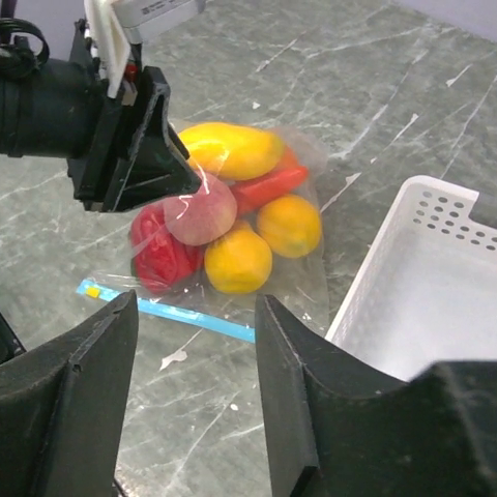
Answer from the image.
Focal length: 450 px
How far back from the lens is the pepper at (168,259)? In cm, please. approx. 46.3 centimetres
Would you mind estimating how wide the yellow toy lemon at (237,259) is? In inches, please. approx. 2.7 inches
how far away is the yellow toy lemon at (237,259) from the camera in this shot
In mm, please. approx. 448 millimetres
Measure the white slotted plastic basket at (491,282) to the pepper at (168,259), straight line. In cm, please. approx. 33.0 centimetres
